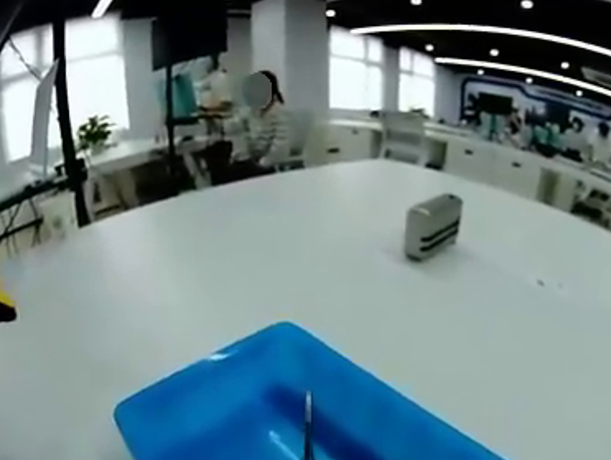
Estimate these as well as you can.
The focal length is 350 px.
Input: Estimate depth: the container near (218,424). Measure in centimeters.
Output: approximately 18.0 cm
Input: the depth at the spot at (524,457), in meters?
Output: approximately 0.155 m
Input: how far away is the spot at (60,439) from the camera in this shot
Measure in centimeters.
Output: approximately 16.4 cm
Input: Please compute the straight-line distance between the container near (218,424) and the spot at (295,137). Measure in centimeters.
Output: approximately 242.1 cm
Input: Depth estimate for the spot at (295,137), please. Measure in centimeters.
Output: approximately 246.9 cm
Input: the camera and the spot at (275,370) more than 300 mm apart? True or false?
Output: false
